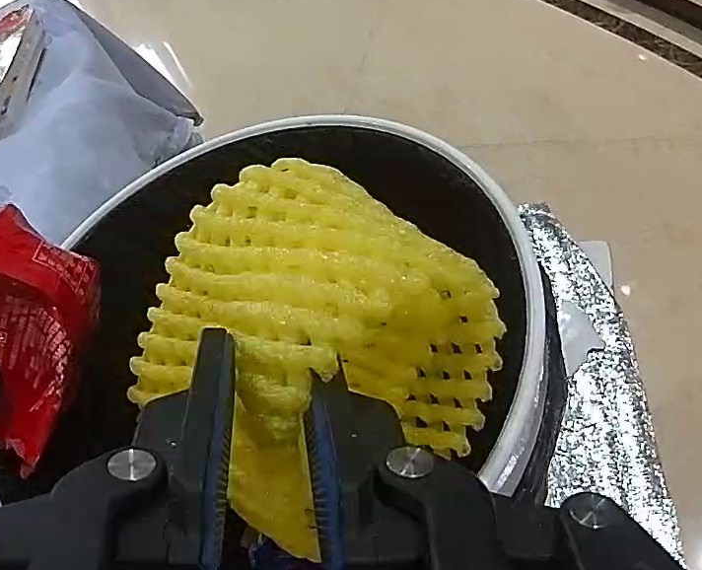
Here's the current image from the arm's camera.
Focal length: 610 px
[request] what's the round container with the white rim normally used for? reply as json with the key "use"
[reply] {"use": "holding trash"}
[request] How far is the surface at (570, 124) from me, looking through this camera?
[reply] 821 mm
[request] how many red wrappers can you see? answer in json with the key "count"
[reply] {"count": 1}
[request] Please tell me the depth of the red wrapper at (7, 324) as seen from the camera.
[reply] 158 mm
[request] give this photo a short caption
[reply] gripper holding yellow foam netting over a bin
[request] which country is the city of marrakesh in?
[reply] morocco
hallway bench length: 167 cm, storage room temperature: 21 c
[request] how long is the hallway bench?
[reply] 167 cm
[request] Along the optical axis, what's the offset from the surface at (426, 375) to the surface at (661, 104)?
[reply] 646 mm
